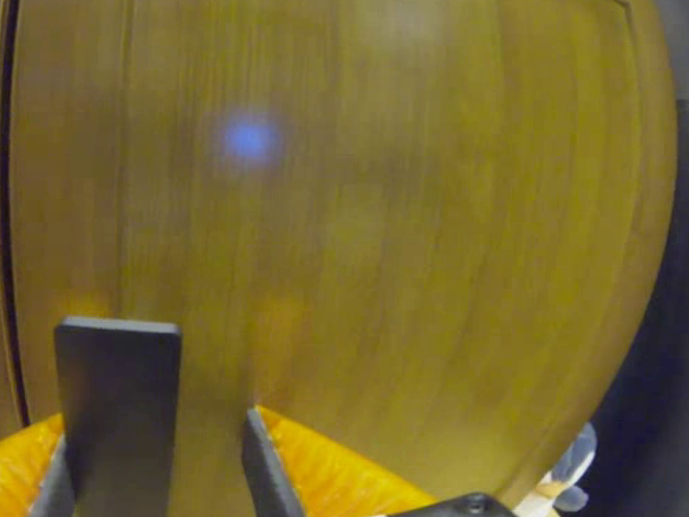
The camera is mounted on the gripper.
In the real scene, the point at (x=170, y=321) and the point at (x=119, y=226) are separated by 4 centimetres, point to point.
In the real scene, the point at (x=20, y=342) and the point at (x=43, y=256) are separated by 4 centimetres, point to point.
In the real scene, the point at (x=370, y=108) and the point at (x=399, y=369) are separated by 10 centimetres, point to point.
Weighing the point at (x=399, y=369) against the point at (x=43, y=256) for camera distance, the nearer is the point at (x=43, y=256).
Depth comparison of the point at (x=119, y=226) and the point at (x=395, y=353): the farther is the point at (x=395, y=353).
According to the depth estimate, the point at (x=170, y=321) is 12 centimetres from the camera.
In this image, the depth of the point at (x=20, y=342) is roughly 11 centimetres.
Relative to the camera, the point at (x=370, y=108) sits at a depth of 12 centimetres.
